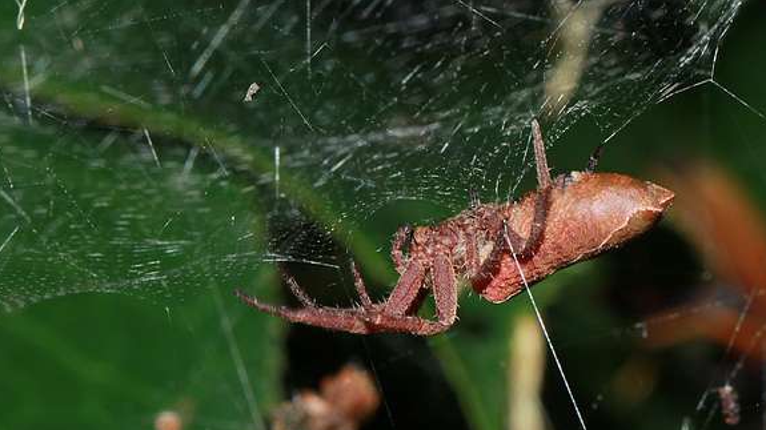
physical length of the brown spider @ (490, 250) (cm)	2
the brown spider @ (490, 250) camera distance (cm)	7
